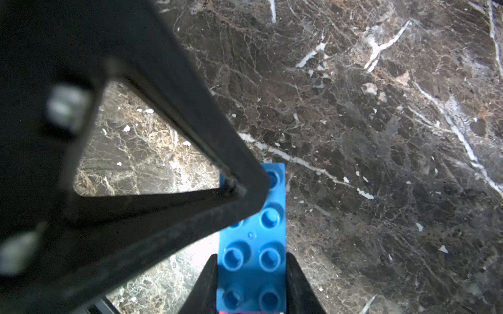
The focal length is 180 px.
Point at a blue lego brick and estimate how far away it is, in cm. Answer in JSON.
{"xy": [252, 249], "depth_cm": 7.7}
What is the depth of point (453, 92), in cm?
18.2
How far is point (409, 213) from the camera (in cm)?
17.4
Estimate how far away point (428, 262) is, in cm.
16.9
